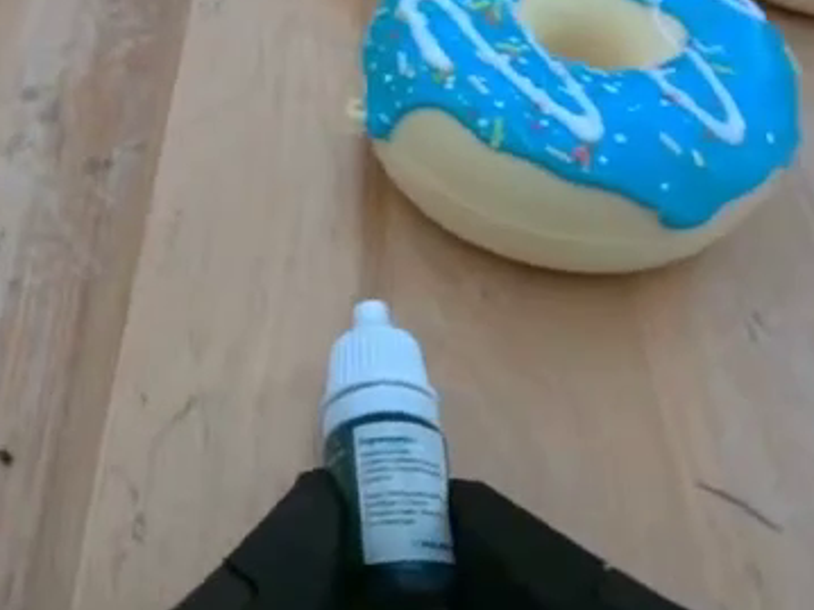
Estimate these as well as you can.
In the real world, how wide is the small dropper bottle? Answer: about 0.7in
Guess how far the small dropper bottle is from the lens. Answer: about 3.9in
